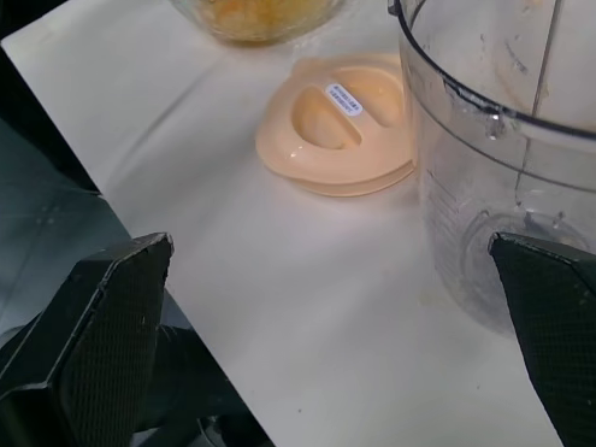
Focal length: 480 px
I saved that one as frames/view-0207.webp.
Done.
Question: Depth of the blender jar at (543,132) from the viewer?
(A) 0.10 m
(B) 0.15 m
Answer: A

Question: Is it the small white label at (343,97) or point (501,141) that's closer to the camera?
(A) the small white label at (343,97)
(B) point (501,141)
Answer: B

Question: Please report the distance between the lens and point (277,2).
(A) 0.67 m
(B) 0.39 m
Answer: B

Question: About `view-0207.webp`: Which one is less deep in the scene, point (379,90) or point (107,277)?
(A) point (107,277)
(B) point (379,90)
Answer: A

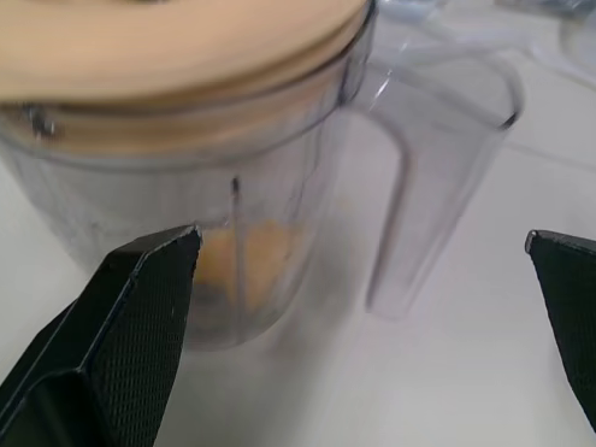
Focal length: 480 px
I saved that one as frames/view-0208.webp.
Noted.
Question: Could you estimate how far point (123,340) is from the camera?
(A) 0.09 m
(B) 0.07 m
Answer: B

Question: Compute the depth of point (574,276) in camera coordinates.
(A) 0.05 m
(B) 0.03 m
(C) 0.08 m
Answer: C

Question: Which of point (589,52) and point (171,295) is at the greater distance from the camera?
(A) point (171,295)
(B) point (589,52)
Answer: B

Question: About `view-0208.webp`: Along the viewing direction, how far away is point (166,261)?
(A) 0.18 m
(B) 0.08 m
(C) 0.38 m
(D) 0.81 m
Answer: B

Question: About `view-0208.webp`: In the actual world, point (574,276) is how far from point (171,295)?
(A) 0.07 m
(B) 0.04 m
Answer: A

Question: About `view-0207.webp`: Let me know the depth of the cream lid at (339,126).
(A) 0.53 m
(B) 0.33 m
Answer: B

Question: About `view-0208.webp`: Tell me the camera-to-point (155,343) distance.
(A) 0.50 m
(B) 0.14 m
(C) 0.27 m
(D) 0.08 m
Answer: D

